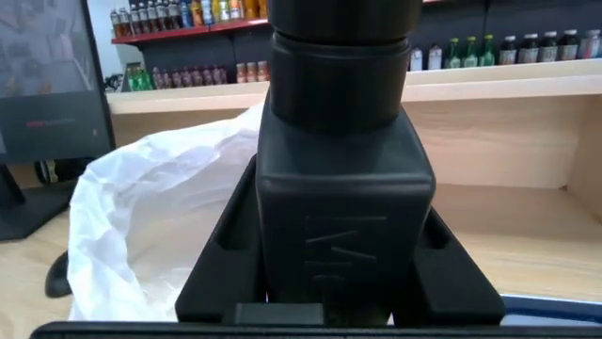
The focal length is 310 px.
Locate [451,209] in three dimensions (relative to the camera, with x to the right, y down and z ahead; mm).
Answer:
(207, 52, 419)

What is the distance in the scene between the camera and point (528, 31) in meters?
1.516

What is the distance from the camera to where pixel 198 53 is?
191.6 cm

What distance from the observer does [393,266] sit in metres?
0.071

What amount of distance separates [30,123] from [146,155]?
0.884 feet

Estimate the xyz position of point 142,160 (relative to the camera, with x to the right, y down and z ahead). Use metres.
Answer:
(-0.181, -0.012, 0.356)

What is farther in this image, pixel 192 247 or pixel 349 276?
pixel 192 247

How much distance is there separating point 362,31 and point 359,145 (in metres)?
0.022

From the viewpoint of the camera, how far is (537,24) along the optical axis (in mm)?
1495

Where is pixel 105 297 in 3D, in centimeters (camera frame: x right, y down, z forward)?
(-15.5, 10.1, 24.7)

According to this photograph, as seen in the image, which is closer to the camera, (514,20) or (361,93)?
(361,93)

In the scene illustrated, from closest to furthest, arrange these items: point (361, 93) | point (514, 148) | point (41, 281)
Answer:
point (361, 93) → point (41, 281) → point (514, 148)

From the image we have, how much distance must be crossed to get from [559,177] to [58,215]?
782mm

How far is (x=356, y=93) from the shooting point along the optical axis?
2.39 inches

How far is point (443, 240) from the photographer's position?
8.4cm

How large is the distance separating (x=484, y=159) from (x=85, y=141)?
1.989 ft

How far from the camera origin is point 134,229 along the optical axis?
37.3 centimetres

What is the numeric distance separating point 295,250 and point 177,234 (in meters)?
0.382

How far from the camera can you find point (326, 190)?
57 millimetres

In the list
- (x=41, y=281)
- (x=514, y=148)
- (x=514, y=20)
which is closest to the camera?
(x=41, y=281)

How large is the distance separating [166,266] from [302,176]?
1.162 ft

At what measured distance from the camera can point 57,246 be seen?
1.438 ft

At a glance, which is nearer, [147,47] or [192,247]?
[192,247]
